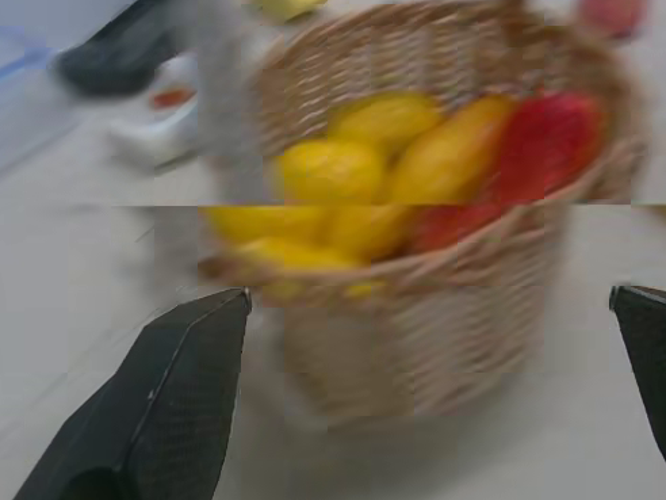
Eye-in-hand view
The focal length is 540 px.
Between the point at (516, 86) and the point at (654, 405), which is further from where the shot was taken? point at (516, 86)
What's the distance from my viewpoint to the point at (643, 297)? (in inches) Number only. 3.4
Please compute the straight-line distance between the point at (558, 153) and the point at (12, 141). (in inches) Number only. 18.5
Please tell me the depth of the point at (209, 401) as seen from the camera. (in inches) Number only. 3.1
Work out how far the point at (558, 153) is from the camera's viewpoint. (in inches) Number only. 8.6
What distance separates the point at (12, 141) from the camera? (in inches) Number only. 19.4
